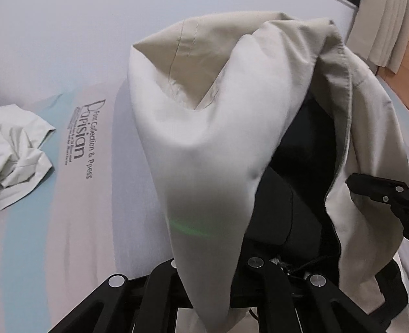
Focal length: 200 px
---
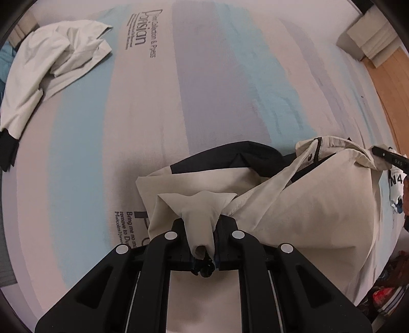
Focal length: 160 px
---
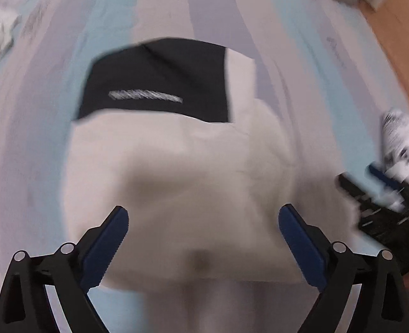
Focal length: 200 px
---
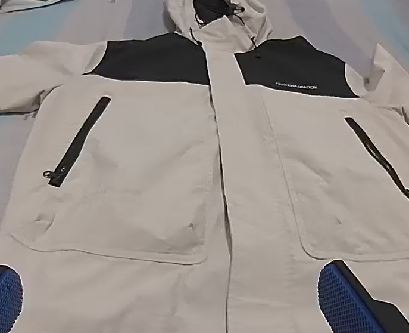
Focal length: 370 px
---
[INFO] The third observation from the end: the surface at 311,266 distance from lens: 0.05 metres.
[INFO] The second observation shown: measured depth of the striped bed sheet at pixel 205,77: 0.28 metres.
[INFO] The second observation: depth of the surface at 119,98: 0.25 metres.
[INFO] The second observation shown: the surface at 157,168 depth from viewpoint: 0.23 metres.
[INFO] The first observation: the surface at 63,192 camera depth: 0.33 metres.
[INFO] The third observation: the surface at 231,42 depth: 0.39 metres.
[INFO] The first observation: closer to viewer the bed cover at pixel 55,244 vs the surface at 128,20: The bed cover at pixel 55,244.
